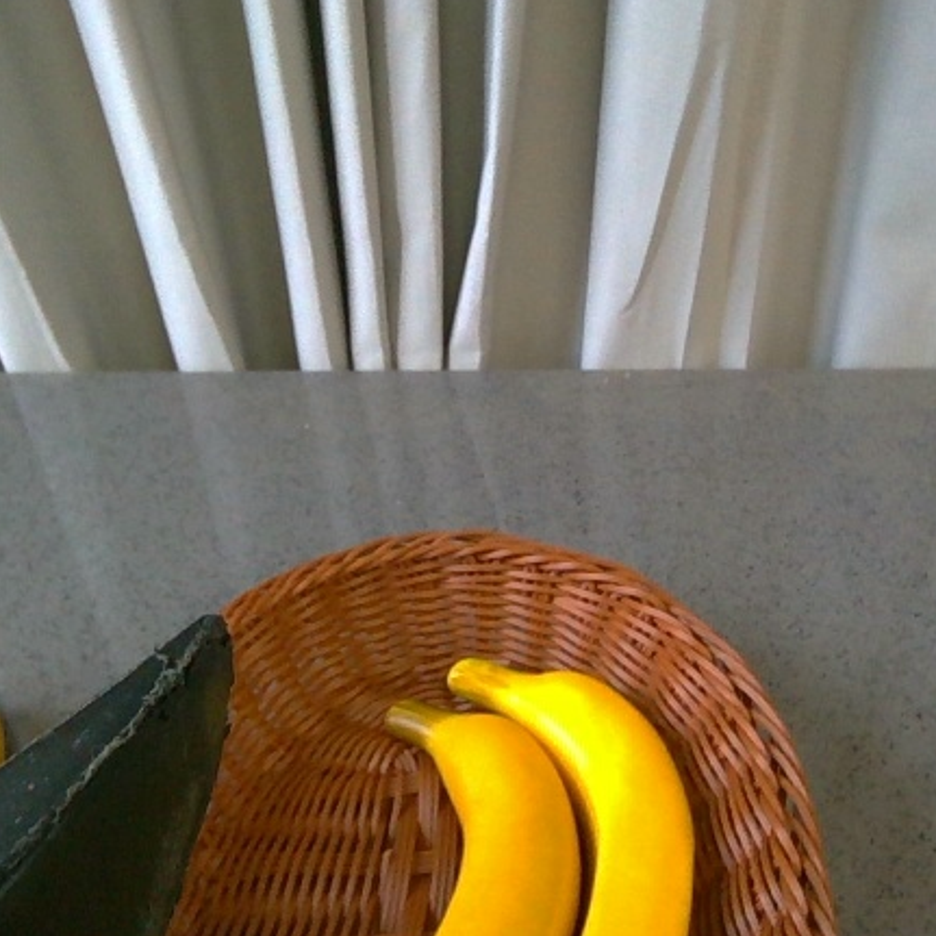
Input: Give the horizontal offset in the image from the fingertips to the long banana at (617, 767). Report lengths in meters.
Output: 0.024 meters to the right
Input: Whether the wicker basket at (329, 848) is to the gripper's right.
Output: nope
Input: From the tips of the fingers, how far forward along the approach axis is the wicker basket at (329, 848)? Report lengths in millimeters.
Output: 124 millimeters
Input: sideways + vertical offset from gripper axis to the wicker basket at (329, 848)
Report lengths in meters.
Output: 0.078 meters to the left and 0.214 meters down
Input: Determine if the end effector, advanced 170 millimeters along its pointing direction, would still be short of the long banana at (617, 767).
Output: nope
